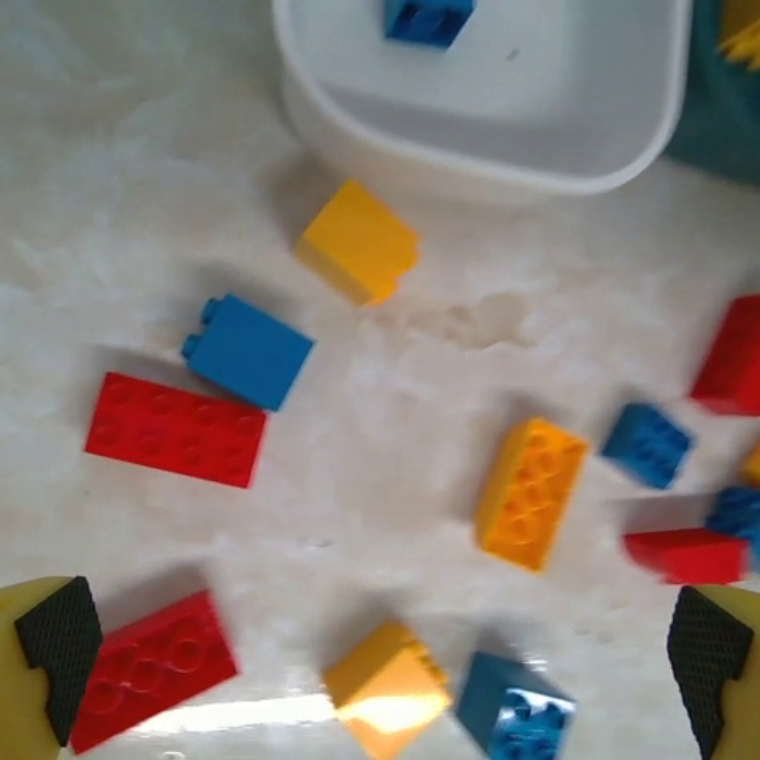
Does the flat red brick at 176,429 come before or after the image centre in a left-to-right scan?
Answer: before
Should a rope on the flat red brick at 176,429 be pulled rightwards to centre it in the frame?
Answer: yes
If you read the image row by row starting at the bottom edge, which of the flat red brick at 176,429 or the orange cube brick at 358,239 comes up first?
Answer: the flat red brick
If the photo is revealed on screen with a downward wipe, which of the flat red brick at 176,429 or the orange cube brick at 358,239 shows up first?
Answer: the orange cube brick
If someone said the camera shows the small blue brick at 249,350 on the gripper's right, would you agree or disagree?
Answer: disagree
